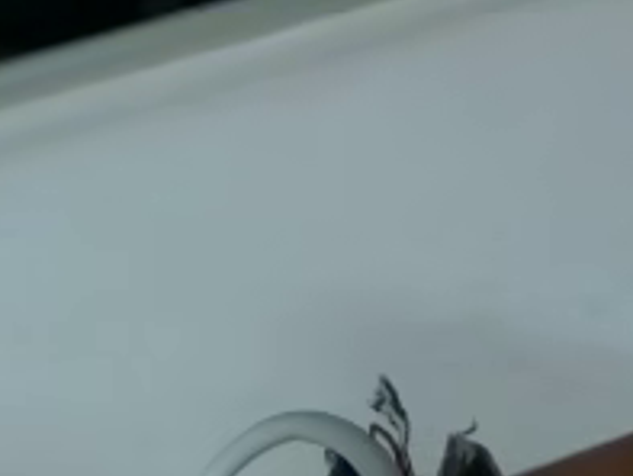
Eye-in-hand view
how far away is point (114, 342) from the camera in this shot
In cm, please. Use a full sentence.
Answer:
From the lens, point (114, 342) is about 60.2 cm away.
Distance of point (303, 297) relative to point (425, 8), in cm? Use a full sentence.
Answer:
In the real scene, point (425, 8) and point (303, 297) are separated by 18.5 cm, point to point.
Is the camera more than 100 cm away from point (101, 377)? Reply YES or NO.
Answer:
NO.
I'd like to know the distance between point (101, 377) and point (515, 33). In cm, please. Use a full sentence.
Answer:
The Euclidean distance from point (101, 377) to point (515, 33) measures 30.5 cm.
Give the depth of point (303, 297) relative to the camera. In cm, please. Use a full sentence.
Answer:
From the viewpoint of this photo, point (303, 297) is 61.7 cm away.
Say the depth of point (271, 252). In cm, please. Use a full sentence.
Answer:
Along the camera's viewing axis, point (271, 252) is 59.5 cm out.
